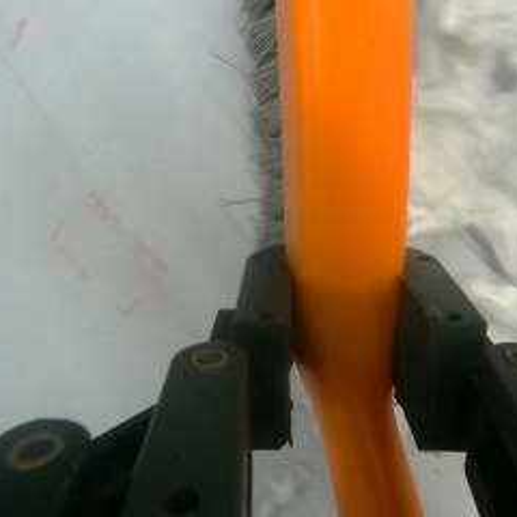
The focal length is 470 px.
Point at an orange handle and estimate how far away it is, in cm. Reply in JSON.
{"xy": [343, 37], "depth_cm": 7.9}
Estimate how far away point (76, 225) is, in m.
0.173
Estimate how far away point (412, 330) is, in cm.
8.3
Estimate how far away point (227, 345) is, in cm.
7.5
